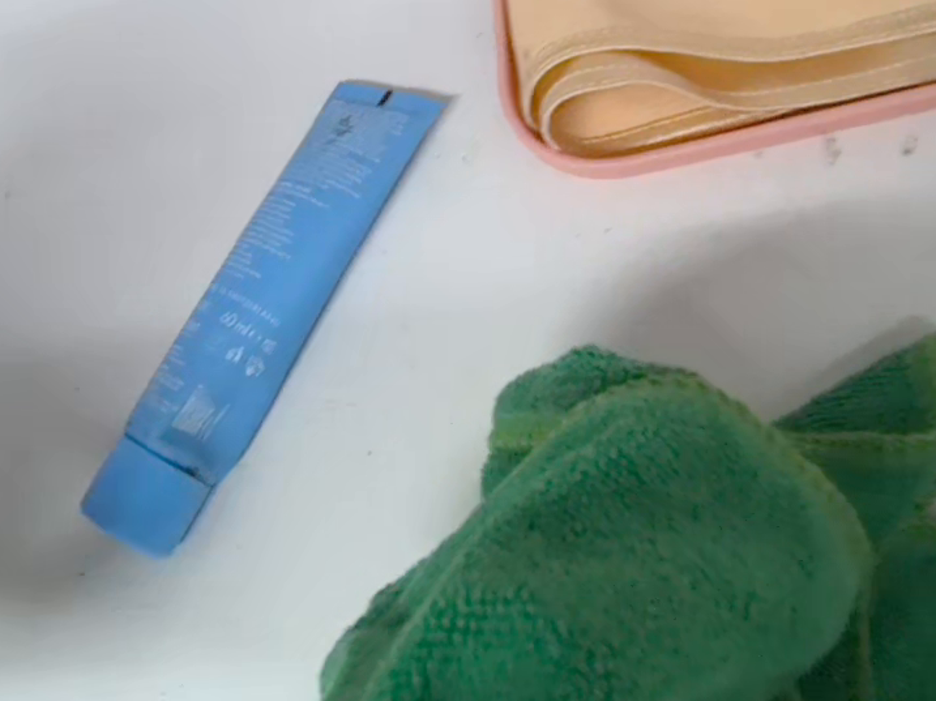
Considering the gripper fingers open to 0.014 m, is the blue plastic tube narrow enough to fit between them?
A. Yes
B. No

B

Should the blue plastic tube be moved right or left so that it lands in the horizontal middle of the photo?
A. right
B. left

A

